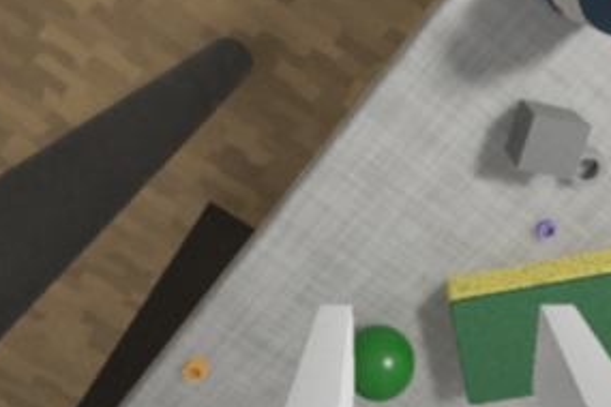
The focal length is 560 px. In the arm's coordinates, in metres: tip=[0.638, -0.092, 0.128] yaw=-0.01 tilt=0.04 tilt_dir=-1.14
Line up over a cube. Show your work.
Cube: at (547, 140)
Spot straight below the gripper: (401, 80)
Gap right in the picture ~ 0.070 m
Gap up in the picture ~ -0.023 m
Picture right, in the arm's axes = (cos(yaw), sin(yaw)) = (cos(-0.01), sin(-0.01)) = (1.000, -0.010)
Picture up, in the arm's axes = (-sin(yaw), cos(yaw)) = (0.010, 1.000)
Move = gap right * picture right + gap up * picture up = 0.070 * (1.000, -0.010) + (-0.023) * (0.010, 1.000) = (0.070, -0.024) m
Goal = tip + move = (0.638, -0.092) + (0.070, -0.024) = (0.708, -0.116) m
Length of the move = sqrt(0.070**2 + (-0.024)**2) = 0.074 m
Lined up already (within 0.02 m)? 0.074 >= 0.02, so no
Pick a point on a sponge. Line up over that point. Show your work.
Sponge: at (513, 309)
Spot straight below the gripper: (401, 80)
Gap right in the picture ~ 0.061 m
Gap up in the picture ~ -0.122 m
Picture right, in the arm's axes = (cos(yaw), sin(yaw)) = (cos(-0.01), sin(-0.01)) = (1.000, -0.010)
Picture up, in the arm's axes = (-sin(yaw), cos(yaw)) = (0.010, 1.000)
Move = gap right * picture right + gap up * picture up = 0.061 * (1.000, -0.010) + (-0.122) * (0.010, 1.000) = (0.060, -0.123) m
Goal = tip + move = (0.638, -0.092) + (0.060, -0.123) = (0.698, -0.215) m
Length of the move = sqrt(0.060**2 + (-0.123)**2) = 0.137 m
Lined up already (within 0.02 m)? 0.137 >= 0.02, so no
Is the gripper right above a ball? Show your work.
Ball: at (382, 363)
Spot straight below the gripper: (401, 80)
Gap right in the picture ~ -0.012 m
Gap up in the picture ~ -0.149 m
Picture right, in the arm's axes = (cos(yaw), sin(yaw)) = (cos(-0.01), sin(-0.01)) = (1.000, -0.010)
Picture up, in the arm's axes = (-sin(yaw), cos(yaw)) = (0.010, 1.000)
Move = gap right * picture right + gap up * picture up = -0.012 * (1.000, -0.010) + (-0.149) * (0.010, 1.000) = (-0.013, -0.149) m
Goal = tip + move = (0.638, -0.092) + (-0.013, -0.149) = (0.625, -0.241) m
Length of the move = sqrt((-0.013)**2 + (-0.149)**2) = 0.150 m
Lined up (within 0.02 m)? 0.150 >= 0.02, so no
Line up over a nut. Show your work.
Nut: at (592, 170)
Spot straight below the gripper: (401, 80)
Gap right in the picture ~ 0.105 m
Gap up in the picture ~ -0.050 m
Picture right, in the arm's axes = (cos(yaw), sin(yaw)) = (cos(-0.01), sin(-0.01)) = (1.000, -0.010)
Picture up, in the arm's axes = (-sin(yaw), cos(yaw)) = (0.010, 1.000)
Move = gap right * picture right + gap up * picture up = 0.105 * (1.000, -0.010) + (-0.050) * (0.010, 1.000) = (0.104, -0.051) m
Goal = tip + move = (0.638, -0.092) + (0.104, -0.051) = (0.742, -0.143) m
Length of the move = sqrt(0.104**2 + (-0.051)**2) = 0.116 m
Lined up already (within 0.02 m)? 0.116 >= 0.02, so no
